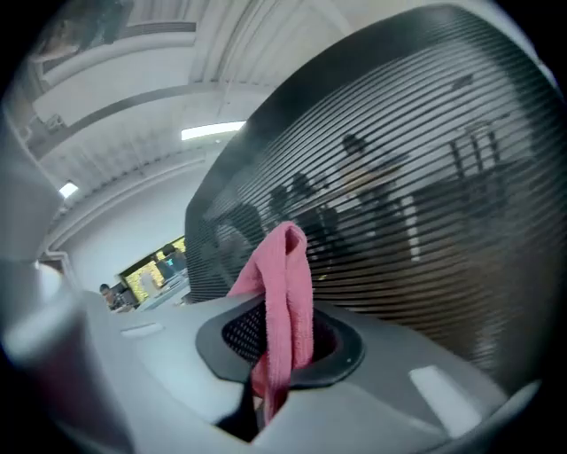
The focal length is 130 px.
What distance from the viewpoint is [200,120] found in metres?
1.765

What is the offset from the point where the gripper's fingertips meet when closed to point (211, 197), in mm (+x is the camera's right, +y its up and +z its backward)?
(-103, 91, -75)

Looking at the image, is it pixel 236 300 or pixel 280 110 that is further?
pixel 280 110

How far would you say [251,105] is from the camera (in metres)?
2.070

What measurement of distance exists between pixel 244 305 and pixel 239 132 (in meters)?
0.178

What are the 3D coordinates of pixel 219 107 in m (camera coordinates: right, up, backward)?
(-1.139, 1.982, -1.735)

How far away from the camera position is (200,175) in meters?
2.681

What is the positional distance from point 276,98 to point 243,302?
7.16 inches

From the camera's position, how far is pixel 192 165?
206.0 cm

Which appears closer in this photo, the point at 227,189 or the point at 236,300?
the point at 236,300

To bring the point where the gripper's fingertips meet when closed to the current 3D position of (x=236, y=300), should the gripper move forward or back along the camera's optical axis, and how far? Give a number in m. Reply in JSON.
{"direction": "back", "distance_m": 0.029}

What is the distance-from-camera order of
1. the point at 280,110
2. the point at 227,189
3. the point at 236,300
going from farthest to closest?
the point at 227,189 > the point at 280,110 > the point at 236,300

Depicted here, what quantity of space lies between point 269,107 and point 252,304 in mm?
177

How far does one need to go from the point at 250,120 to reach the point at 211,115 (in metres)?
2.761

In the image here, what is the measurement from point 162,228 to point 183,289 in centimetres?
239.2

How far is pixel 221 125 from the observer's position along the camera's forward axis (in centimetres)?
158.6

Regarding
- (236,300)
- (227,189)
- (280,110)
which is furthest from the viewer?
(227,189)

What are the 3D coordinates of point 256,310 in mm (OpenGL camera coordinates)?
(-19, -58, -79)

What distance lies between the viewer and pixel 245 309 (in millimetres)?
74

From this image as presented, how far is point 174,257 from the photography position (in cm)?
124.3

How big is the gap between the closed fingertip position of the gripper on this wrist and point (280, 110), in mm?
164

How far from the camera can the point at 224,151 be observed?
15.9cm

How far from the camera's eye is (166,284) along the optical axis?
3.505 feet

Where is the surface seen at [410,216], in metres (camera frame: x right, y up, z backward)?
(0.074, 0.004, -0.062)

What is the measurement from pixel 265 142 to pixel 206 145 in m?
3.422
